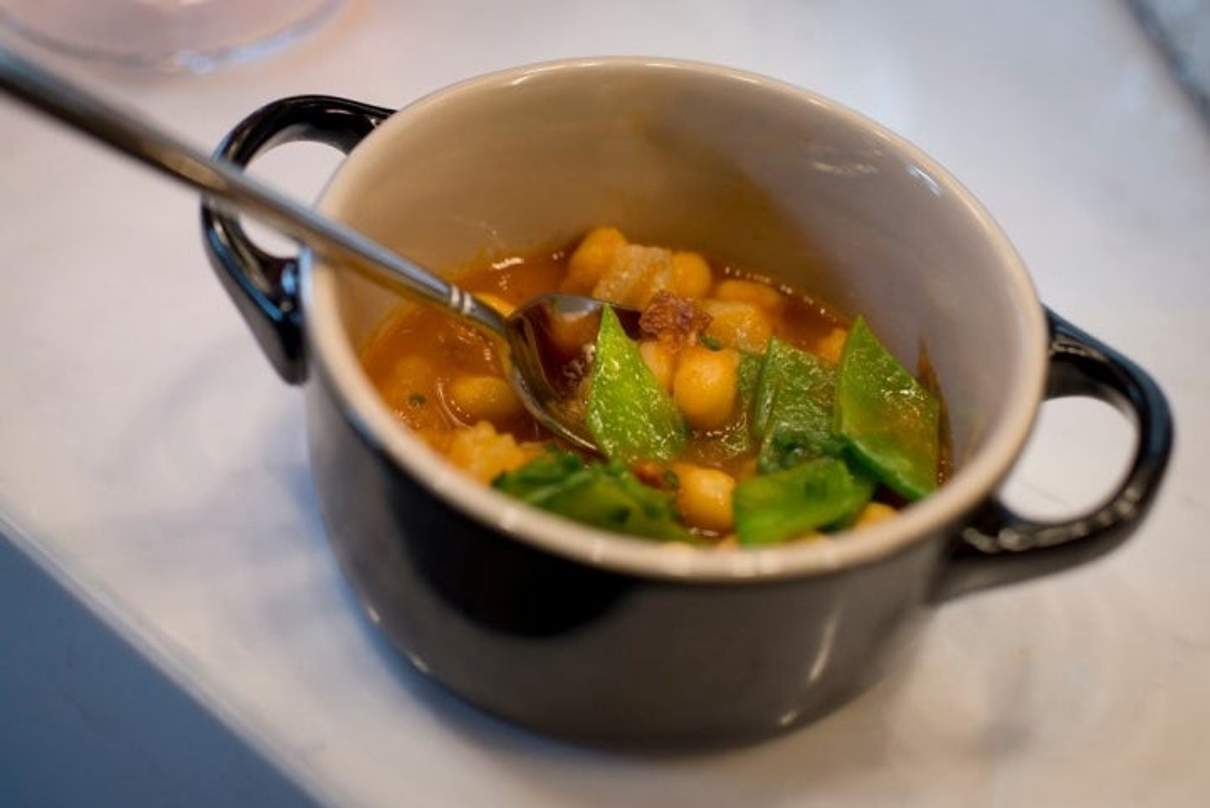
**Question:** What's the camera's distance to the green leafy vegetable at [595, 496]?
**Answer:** I'd say 24.9 centimetres.

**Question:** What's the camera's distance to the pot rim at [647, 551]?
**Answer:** I'd say 22.7 centimetres.

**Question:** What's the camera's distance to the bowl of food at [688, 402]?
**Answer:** I'd say 30.6 centimetres.

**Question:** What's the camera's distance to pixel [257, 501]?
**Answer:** I'd say 29.9 centimetres.

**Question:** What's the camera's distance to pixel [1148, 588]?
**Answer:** I'd say 31.0 centimetres.

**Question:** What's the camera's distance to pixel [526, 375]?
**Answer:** I'd say 30.5 centimetres.

